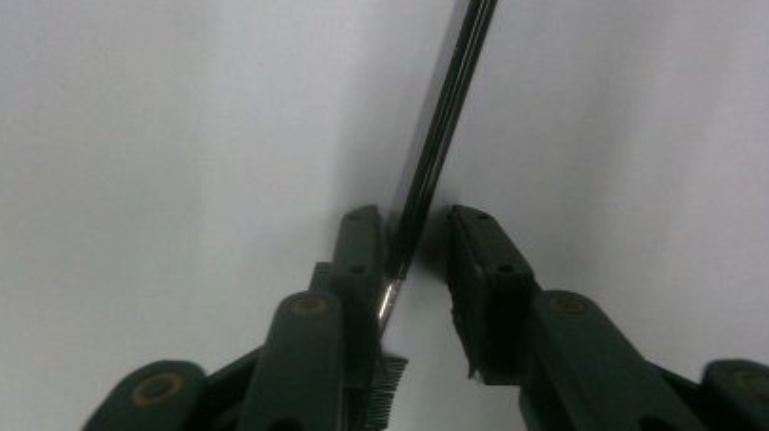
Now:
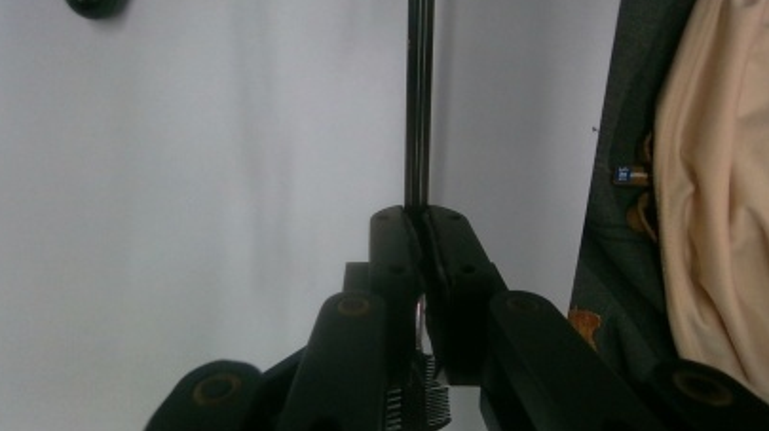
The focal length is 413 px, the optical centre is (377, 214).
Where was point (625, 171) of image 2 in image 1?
out of view
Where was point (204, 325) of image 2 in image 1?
[365, 183]
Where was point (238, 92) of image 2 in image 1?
out of view
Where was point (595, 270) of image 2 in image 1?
out of view
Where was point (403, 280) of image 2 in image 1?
on the gripper
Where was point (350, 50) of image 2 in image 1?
out of view
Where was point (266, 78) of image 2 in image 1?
out of view
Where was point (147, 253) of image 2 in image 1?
[277, 41]
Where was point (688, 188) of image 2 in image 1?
out of view
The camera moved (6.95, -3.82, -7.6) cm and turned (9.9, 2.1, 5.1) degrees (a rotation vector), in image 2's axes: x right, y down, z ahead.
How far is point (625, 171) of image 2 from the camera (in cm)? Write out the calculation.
In image 1: out of view, so can't triangulate
Estimated depth ≈ 25.8 cm
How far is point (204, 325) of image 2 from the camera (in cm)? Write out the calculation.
In image 1: (365, 183)
Lens distortion: small
Without the rotation = (365, 183) rotated by (-9.9, -2.1, -5.1) degrees = (350, 256)
Parallax in x = 350 - 204 = 146 px
Pixels from centre = 350 - 377 = -27 px
Depth = (focal length * move right - pixels from centre * move ahead) / parallax = (413 * 6.95 - (-27) * (-7.6)) / 146 = (2870.35 - 205.2) / 146 = 2665.15 / 146 = 18.3 cm
